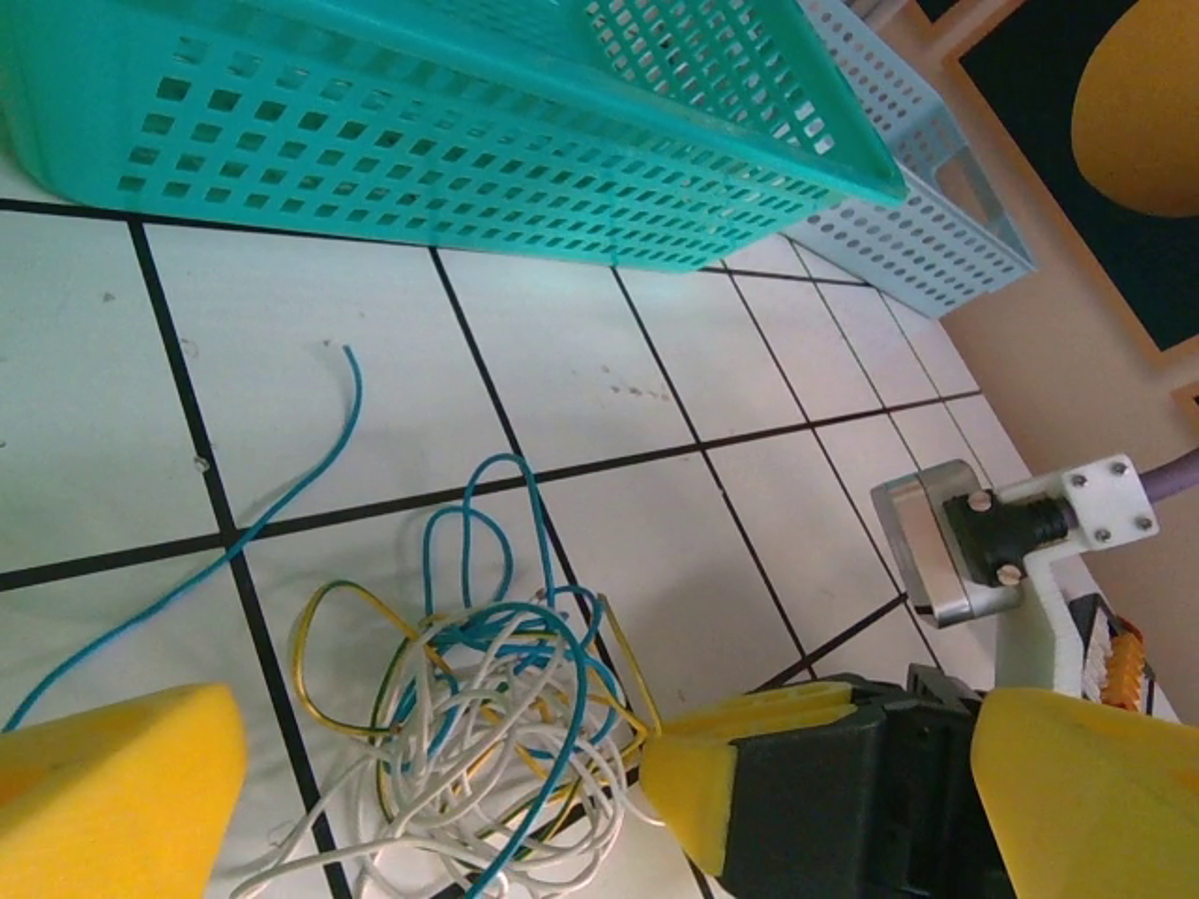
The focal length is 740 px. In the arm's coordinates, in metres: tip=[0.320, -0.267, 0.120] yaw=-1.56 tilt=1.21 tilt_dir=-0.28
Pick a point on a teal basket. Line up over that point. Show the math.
Teal basket: at (446, 160)
Spot straight below the gripper: (300, 842)
Offset right in the image ≈ -0.022 m, ignoring height (the point only appears right of the landing spot because of the viewpoint)
Offset up in the image ≈ 0.169 m
Image right, in the arm's axes = (cos(yaw), sin(yaw)) = (cos(-1.56), sin(-1.56)) = (0.011, -1.000)
Image up, in the arm's axes = (-sin(yaw), cos(yaw)) = (1.000, 0.011)
Move = offset right × image right + offset up × image up = -0.022 × (0.011, -1.000) + 0.169 × (1.000, 0.011) = (0.169, 0.024) m
Goal = tip + move = (0.320, -0.267) + (0.169, 0.024) = (0.489, -0.243) m
Length of the move = √(0.169² + 0.024²) = 0.171 m
Lined up before moving (within 0.02 m)? 0.171 ≥ 0.02, so no
